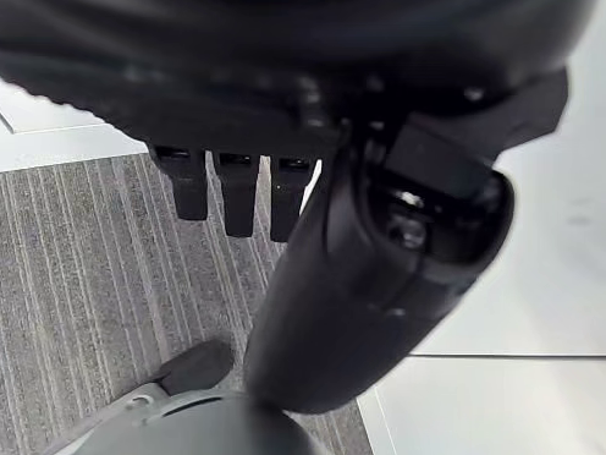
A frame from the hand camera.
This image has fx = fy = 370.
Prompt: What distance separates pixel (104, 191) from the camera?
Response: 59.0 cm

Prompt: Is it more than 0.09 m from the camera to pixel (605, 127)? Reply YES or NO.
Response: YES

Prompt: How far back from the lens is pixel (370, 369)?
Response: 6.6 cm

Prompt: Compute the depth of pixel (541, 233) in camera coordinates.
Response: 23.2 cm

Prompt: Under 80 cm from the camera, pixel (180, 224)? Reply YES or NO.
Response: YES

